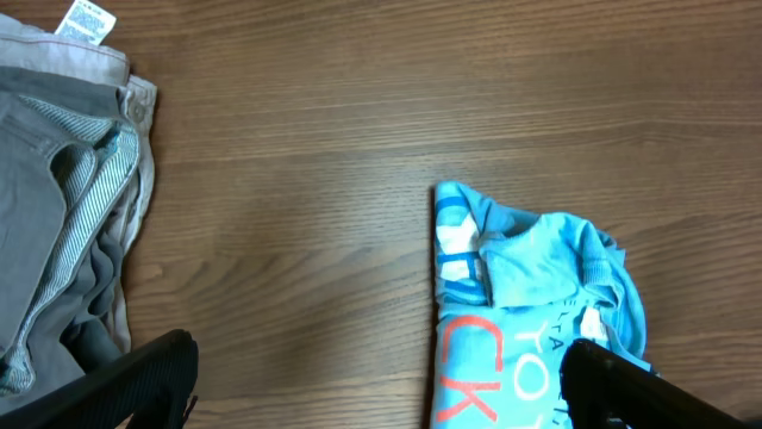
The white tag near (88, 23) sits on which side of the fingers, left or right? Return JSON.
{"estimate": "left"}
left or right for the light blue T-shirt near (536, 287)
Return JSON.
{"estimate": "right"}
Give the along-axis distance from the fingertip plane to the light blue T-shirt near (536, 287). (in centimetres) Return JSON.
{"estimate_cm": 17.9}
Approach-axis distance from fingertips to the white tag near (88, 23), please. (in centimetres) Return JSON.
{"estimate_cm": 31.6}
